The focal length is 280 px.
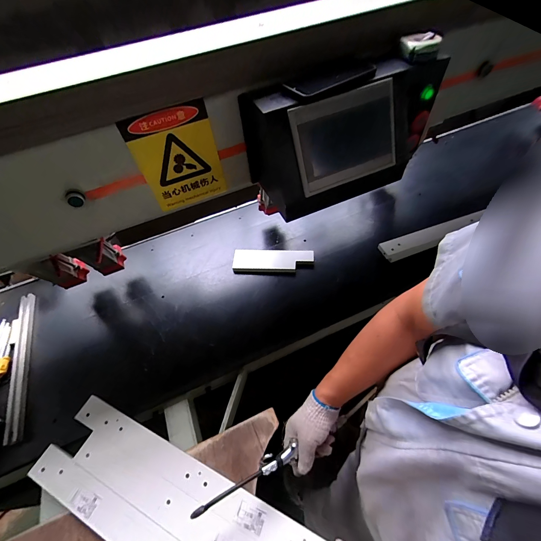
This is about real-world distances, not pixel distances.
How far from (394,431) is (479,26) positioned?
0.713 metres

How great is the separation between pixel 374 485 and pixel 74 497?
0.559 meters

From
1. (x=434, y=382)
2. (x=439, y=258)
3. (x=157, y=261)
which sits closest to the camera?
(x=434, y=382)

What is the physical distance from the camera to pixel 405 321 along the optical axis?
43.2cm

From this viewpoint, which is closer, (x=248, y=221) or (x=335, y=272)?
(x=335, y=272)

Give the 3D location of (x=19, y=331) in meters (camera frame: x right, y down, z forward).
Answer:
(-0.688, 0.167, 0.759)

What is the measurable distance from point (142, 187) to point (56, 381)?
596mm

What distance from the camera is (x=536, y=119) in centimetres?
102.9

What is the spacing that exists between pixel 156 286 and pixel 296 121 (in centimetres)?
61.5

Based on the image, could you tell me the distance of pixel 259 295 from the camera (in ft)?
2.591

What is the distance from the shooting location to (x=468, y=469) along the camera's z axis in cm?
21.3

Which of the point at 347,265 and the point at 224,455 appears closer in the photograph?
the point at 224,455

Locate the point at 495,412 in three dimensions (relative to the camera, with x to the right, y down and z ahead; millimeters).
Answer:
(163, 103, 201)

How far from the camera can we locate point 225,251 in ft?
2.849

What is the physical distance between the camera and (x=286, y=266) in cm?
81.0

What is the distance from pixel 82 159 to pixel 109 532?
65.8 centimetres

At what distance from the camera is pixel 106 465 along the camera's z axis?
0.559 meters

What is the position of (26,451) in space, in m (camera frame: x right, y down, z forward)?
(-0.543, 0.402, 0.615)

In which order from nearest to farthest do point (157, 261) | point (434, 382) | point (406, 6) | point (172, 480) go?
point (434, 382)
point (406, 6)
point (172, 480)
point (157, 261)

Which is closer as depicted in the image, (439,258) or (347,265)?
(439,258)

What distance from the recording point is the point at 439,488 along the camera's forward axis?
25.7 centimetres

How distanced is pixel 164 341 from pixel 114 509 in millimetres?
332

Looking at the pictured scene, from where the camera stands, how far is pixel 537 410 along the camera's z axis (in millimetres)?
186
